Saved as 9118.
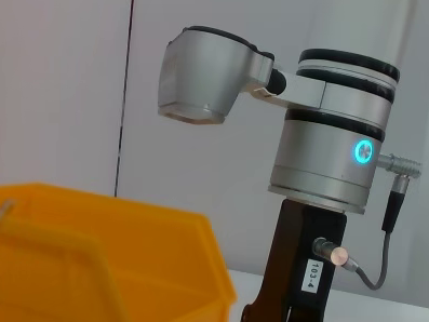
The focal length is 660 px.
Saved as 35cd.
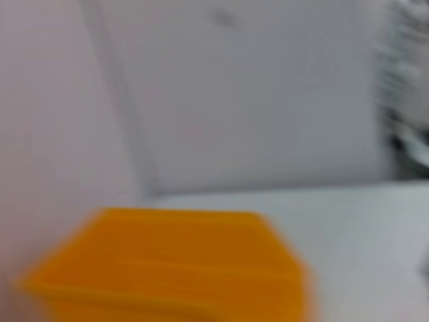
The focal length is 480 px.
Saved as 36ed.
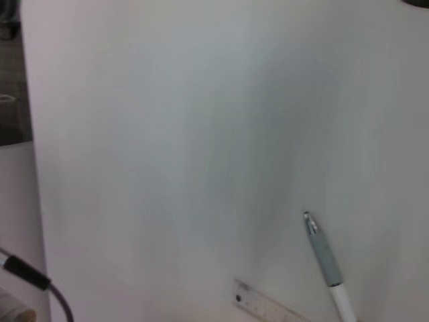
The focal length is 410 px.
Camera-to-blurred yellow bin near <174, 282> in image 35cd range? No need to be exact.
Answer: 538 millimeters
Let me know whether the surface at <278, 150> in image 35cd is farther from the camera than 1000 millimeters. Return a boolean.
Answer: False
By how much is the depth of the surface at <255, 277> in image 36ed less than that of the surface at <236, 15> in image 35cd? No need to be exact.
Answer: 370 millimeters
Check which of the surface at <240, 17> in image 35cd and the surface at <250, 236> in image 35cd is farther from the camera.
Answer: The surface at <240, 17> in image 35cd
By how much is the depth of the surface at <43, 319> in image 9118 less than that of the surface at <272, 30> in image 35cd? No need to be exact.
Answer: 287 millimeters
